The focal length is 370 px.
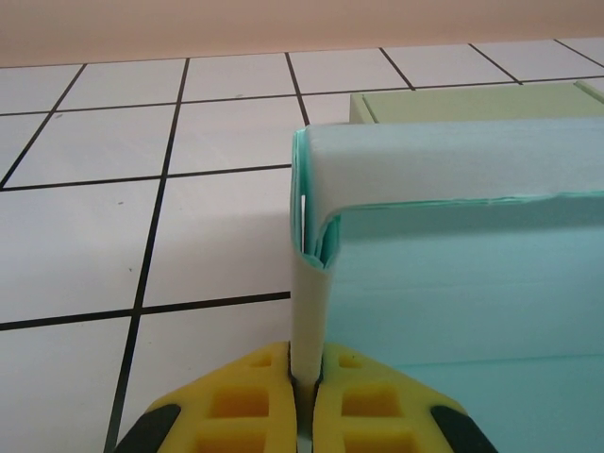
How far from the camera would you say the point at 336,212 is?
2.34 inches

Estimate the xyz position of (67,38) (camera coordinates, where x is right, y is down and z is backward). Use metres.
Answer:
(-0.241, -0.197, -0.382)

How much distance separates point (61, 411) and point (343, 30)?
1.368 feet

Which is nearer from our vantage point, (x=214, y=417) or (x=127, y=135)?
(x=214, y=417)

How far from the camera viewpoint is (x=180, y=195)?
222mm

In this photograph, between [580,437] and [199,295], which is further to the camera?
[199,295]

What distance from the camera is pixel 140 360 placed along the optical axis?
14.9 cm

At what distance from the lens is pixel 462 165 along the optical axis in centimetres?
6.6

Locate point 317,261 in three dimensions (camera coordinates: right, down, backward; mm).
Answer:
(3, 5, -61)

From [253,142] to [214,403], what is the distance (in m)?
0.217

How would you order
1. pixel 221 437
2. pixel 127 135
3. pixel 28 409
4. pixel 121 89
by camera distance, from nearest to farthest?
pixel 221 437 → pixel 28 409 → pixel 127 135 → pixel 121 89

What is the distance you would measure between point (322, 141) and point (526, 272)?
8.4cm

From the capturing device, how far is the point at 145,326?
6.31 inches

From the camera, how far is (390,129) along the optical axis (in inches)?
3.11

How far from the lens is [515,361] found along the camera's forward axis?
0.476ft

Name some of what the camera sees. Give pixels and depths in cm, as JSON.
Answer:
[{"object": "paper box", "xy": [311, 311], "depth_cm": 6.4}]

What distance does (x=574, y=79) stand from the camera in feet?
1.102

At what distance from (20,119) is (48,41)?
0.149 metres
